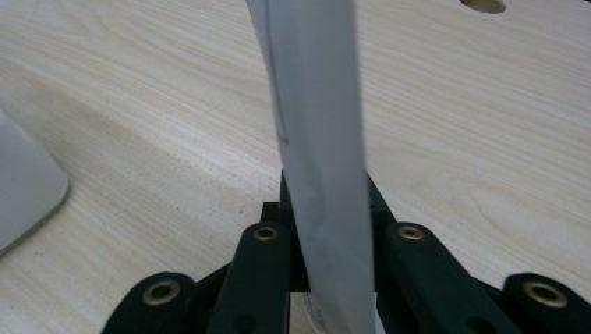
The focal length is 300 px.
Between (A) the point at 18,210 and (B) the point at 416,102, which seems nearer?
(A) the point at 18,210

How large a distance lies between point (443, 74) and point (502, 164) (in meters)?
0.088

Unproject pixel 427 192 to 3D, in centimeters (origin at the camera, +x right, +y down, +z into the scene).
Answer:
(7.3, 1.4, 16.6)

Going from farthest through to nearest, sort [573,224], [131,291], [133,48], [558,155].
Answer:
[133,48], [558,155], [573,224], [131,291]

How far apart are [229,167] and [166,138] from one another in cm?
4.3

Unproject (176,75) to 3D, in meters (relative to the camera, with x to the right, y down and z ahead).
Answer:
(-0.082, -0.063, 0.209)

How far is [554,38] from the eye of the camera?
0.936 ft

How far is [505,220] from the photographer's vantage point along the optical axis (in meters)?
0.159

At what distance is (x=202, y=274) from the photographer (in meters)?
0.132

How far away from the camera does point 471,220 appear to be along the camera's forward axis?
0.157m

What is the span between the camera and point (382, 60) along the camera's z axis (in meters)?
0.239

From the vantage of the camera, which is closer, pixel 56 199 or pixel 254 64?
pixel 56 199

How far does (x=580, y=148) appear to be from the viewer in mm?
198

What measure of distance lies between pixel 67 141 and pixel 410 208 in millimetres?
192

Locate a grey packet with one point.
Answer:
[321, 139]

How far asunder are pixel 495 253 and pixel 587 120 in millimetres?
151

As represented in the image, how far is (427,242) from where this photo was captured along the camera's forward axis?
0.070 m

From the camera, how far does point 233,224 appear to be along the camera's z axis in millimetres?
147
